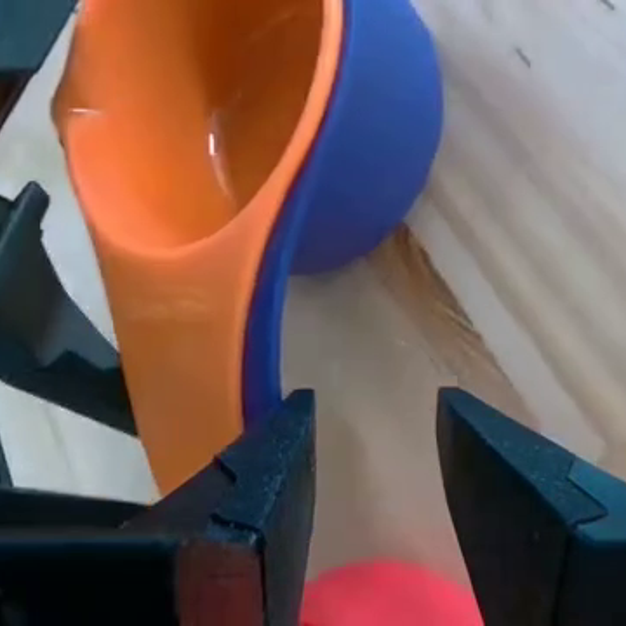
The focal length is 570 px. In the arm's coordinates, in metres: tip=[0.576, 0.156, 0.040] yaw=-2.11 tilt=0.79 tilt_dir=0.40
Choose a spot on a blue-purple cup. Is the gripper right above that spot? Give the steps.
Blue-purple cup: pixel (379, 122)
Where the gripper would land: (464, 399)
Error right in the image ~ 0.002 m
Error up in the image ~ 0.056 m
Image right, in the arm's axes = (cos(yaw), sin(yaw)) = (cos(-2.11), sin(-2.11)) = (-0.513, -0.858)
Image up, in the arm's axes = (-sin(yaw), cos(yaw)) = (0.858, -0.513)
Move = error right * image right + error up * image up = 0.002 * (-0.513, -0.858) + 0.056 * (0.858, -0.513) = (0.047, -0.030) m
New position = tip + move = (0.576, 0.156) + (0.047, -0.030) = (0.623, 0.126) m
Length of the move = sqrt(0.047**2 + (-0.030)**2) = 0.056 m
Lined up (within 0.02 m)? 0.056 >= 0.02, so no
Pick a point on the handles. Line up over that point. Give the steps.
Handles: pixel (218, 374)
Where the gripper would land: (464, 399)
Error right in the image ~ -0.025 m
Error up in the image ~ 0.006 m
Image right, in the arm's axes = (cos(yaw), sin(yaw)) = (cos(-2.11), sin(-2.11)) = (-0.513, -0.858)
Image up, in the arm's axes = (-sin(yaw), cos(yaw)) = (0.858, -0.513)
Move = error right * image right + error up * image up = -0.025 * (-0.513, -0.858) + 0.006 * (0.858, -0.513) = (0.018, 0.018) m
New position = tip + move = (0.576, 0.156) + (0.018, 0.018) = (0.594, 0.174) m
Length of the move = sqrt(0.018**2 + 0.018**2) = 0.025 m
Lined up before the move (within 0.02 m)? 0.025 >= 0.02, so no
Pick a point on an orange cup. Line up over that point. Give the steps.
Orange cup: pixel (197, 139)
Where the gripper would land: (464, 399)
Error right in the image ~ -0.064 m
Error up in the image ~ 0.070 m
Image right, in the arm's axes = (cos(yaw), sin(yaw)) = (cos(-2.11), sin(-2.11)) = (-0.513, -0.858)
Image up, in the arm's axes = (-sin(yaw), cos(yaw)) = (0.858, -0.513)
Move = error right * image right + error up * image up = -0.064 * (-0.513, -0.858) + 0.070 * (0.858, -0.513) = (0.093, 0.019) m
New position = tip + move = (0.576, 0.156) + (0.093, 0.019) = (0.669, 0.175) m
Length of the move = sqrt(0.093**2 + 0.019**2) = 0.095 m
Lined up before the move (within 0.02 m)? 0.095 >= 0.02, so no
